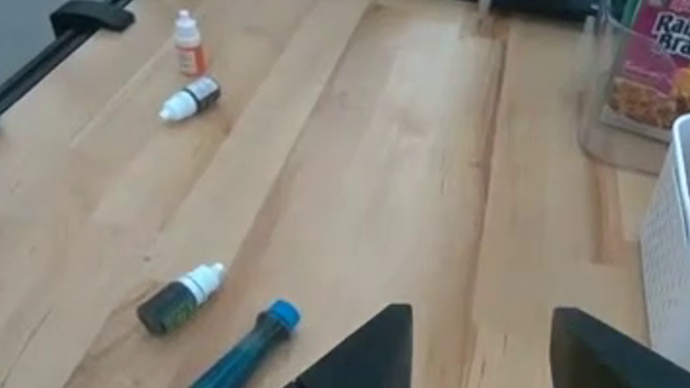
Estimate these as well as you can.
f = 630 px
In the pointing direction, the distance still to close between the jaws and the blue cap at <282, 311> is 18.5 cm.
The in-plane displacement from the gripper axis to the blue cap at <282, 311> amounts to 8.8 cm to the left and 9.9 cm down.
